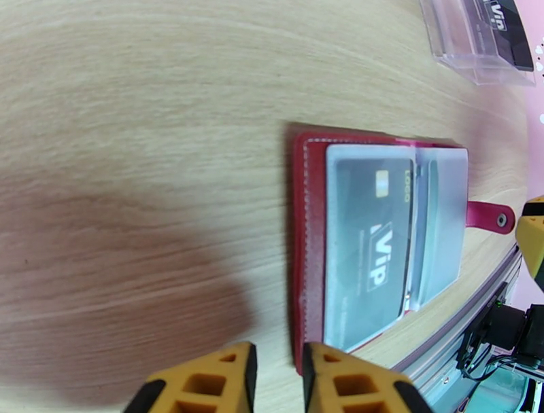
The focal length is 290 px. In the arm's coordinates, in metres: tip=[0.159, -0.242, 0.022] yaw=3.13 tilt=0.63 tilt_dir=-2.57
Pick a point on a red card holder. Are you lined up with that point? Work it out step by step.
Red card holder: at (497, 218)
Going straight down, the gripper lands at: (255, 330)
Offset right in the image: about 0.167 m
Offset up in the image: about 0.035 m
Image right, in the arm's axes = (cos(yaw), sin(yaw)) = (cos(3.13), sin(3.13)) = (-1.000, 0.012)
Image up, in the arm's axes = (-sin(yaw), cos(yaw)) = (-0.012, -1.000)
Move = offset right * image right + offset up * image up = 0.167 * (-1.000, 0.012) + 0.035 * (-0.012, -1.000) = (-0.167, -0.033) m
Target = tip + move = (0.159, -0.242) + (-0.167, -0.033) = (-0.008, -0.275) m
Length of the move = sqrt((-0.167)^2 + (-0.033)^2) = 0.170 m
Lined up (within 0.02 m)? 0.170 >= 0.02, so no
